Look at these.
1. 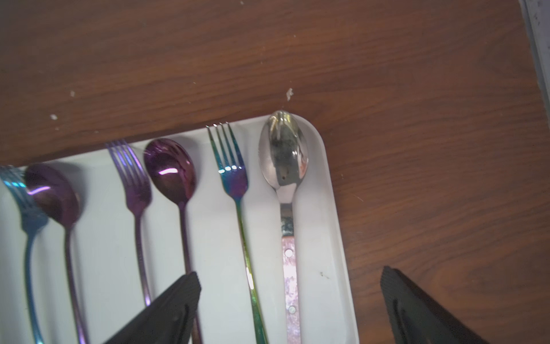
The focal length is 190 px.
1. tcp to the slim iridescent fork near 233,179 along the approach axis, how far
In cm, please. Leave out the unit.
9.0
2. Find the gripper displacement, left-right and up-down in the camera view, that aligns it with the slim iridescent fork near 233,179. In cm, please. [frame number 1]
4.3 left, 0.6 up
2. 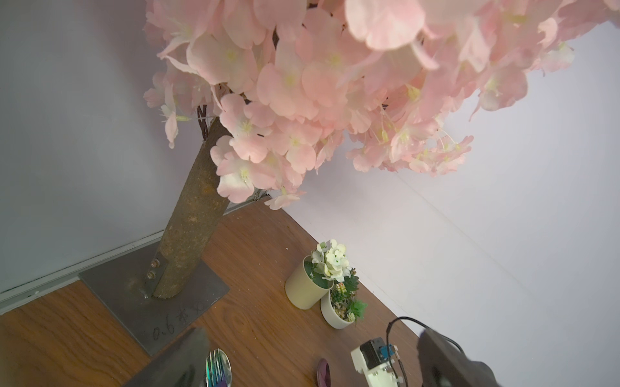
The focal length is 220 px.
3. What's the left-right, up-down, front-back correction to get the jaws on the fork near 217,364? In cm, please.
12.7 left, 22.3 down, 11.2 forward
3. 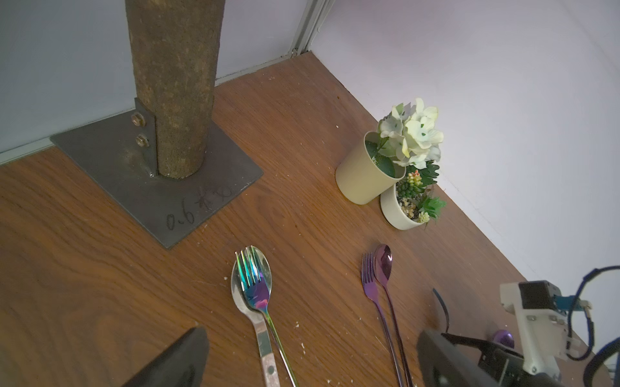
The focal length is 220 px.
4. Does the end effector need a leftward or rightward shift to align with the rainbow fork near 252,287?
left
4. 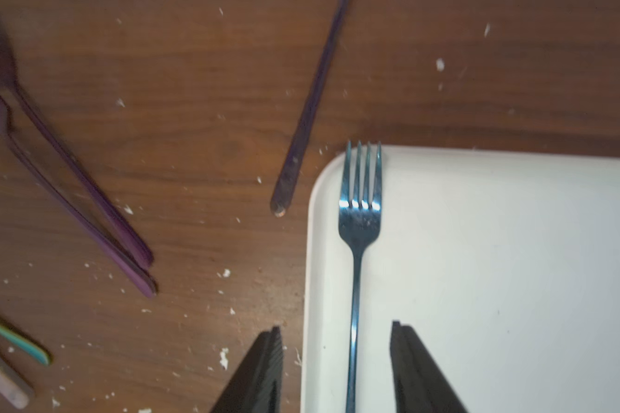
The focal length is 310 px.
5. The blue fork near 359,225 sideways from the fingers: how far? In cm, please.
2.1 right
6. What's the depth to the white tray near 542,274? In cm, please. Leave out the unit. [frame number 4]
16.3
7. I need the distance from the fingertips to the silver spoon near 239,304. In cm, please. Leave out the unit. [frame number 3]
14.6
